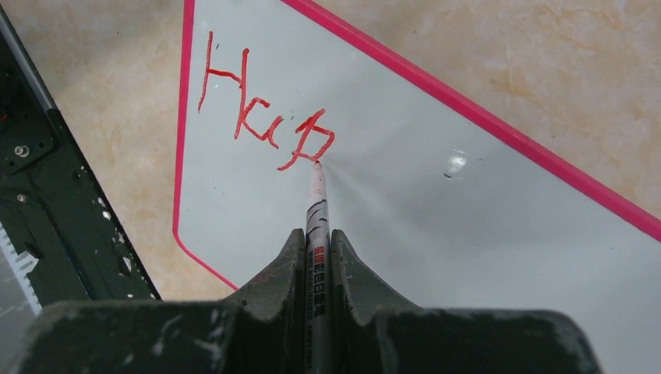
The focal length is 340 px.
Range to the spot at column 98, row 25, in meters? The depth is 0.397 meters.
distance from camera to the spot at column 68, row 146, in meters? Depth: 0.388 meters.
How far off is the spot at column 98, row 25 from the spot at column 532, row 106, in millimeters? It's about 508 millimeters.
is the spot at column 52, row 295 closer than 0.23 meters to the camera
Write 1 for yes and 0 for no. 0
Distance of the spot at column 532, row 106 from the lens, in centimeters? 36.0 centimeters from the camera.
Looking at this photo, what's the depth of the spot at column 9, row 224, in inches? About 15.0 inches from the camera.
